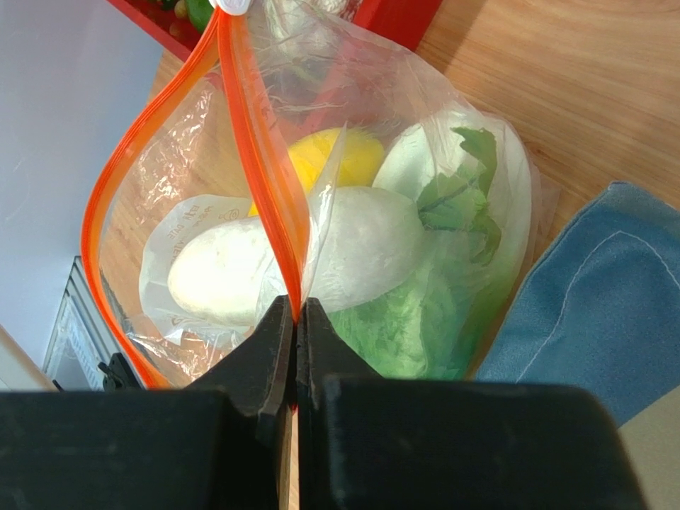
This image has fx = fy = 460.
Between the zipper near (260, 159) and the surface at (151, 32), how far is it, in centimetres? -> 40.2 cm
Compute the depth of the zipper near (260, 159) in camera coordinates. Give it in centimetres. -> 13.3 cm
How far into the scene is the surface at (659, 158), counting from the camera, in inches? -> 10.2 in
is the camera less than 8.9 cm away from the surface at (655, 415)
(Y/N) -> N
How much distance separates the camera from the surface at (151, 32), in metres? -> 0.441 m
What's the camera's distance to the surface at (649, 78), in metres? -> 0.261 m
